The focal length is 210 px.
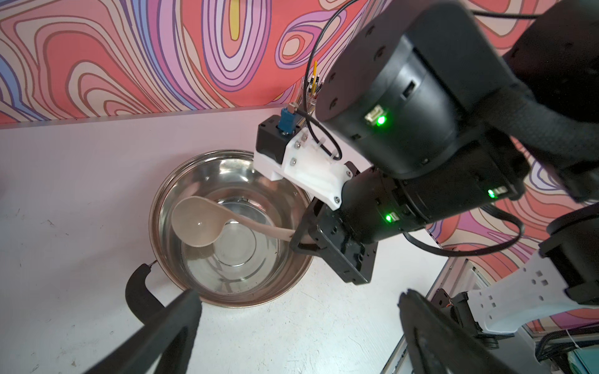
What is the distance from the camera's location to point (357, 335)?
414 millimetres

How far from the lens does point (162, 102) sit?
1.788ft

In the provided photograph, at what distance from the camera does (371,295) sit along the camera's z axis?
1.559 feet

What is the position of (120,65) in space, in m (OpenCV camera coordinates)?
(-0.380, -0.233, 0.440)

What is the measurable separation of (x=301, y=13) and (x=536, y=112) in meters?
0.679

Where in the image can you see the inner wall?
(168, 247)

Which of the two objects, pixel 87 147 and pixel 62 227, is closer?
pixel 62 227

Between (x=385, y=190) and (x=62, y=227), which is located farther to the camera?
(x=62, y=227)

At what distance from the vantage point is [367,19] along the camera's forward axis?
0.725m

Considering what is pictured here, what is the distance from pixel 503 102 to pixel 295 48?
27.62 inches

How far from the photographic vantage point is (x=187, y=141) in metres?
0.517

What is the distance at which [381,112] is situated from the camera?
94 mm

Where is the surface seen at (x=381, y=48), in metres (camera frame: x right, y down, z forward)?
(0.035, -0.056, 0.092)

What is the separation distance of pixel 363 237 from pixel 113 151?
517mm

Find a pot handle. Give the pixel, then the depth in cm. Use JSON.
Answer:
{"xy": [139, 291], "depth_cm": 23.3}

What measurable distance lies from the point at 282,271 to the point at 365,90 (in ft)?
1.191

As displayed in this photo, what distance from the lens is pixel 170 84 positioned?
0.527 metres

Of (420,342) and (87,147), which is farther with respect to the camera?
(87,147)

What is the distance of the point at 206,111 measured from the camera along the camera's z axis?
0.622 meters
